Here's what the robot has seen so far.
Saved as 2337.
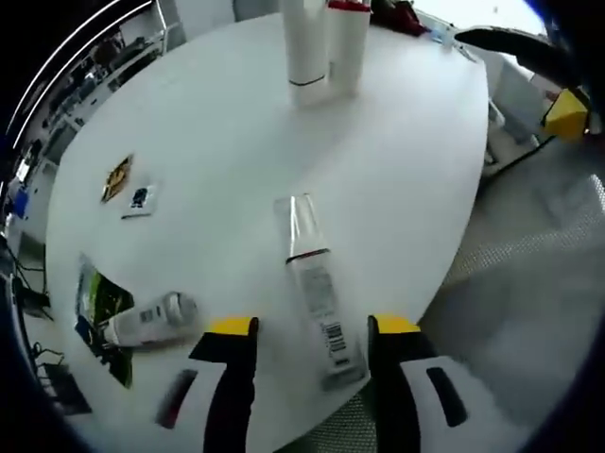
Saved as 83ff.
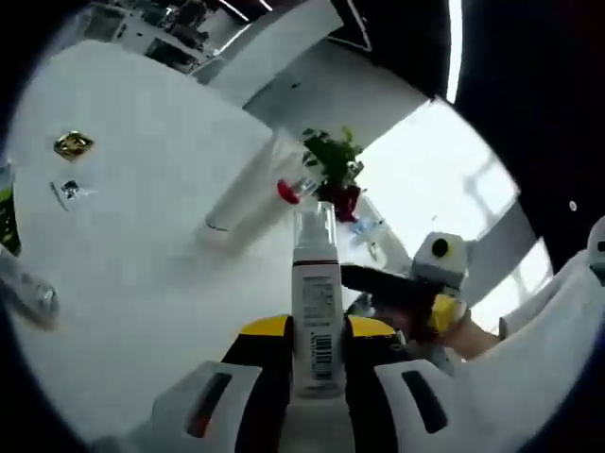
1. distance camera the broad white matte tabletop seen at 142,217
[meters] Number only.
0.196
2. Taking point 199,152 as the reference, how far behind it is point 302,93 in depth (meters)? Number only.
2.356
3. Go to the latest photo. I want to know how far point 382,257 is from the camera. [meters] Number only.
1.483
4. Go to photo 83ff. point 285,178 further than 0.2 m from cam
yep
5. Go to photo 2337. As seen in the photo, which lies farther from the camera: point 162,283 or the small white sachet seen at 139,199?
small white sachet seen at 139,199
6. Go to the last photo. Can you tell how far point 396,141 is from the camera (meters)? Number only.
2.236
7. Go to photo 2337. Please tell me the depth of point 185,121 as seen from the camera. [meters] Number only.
0.212
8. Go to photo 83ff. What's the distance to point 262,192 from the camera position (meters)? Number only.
0.256
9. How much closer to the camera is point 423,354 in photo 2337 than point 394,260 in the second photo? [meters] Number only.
2.122
